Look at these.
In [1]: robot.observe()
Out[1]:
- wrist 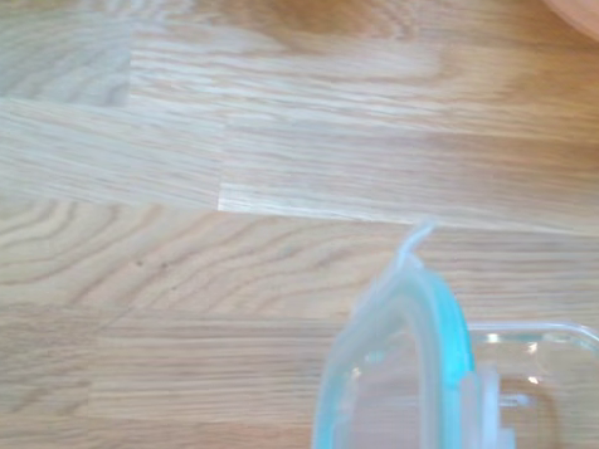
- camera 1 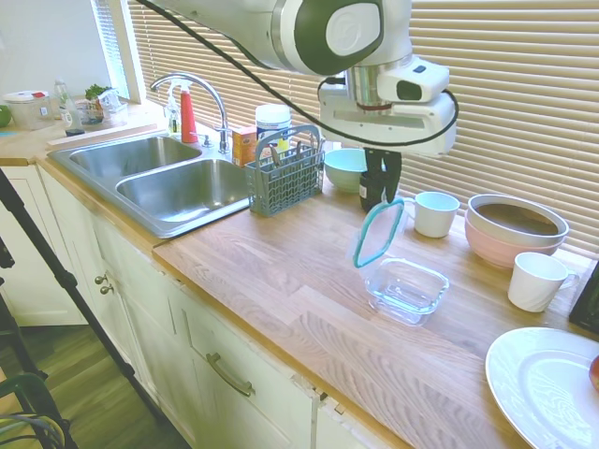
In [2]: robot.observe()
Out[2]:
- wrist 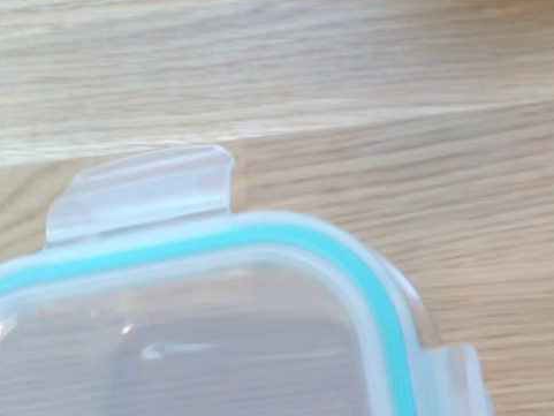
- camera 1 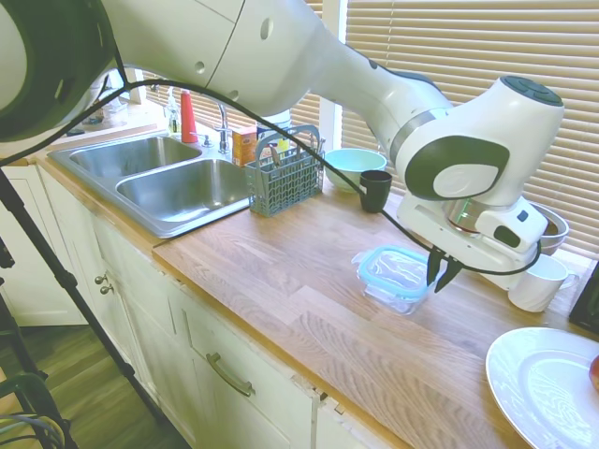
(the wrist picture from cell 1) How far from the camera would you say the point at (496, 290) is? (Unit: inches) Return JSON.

{"value_in": 14.6}

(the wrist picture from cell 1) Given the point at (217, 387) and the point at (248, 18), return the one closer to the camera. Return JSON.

{"value": "point at (217, 387)"}

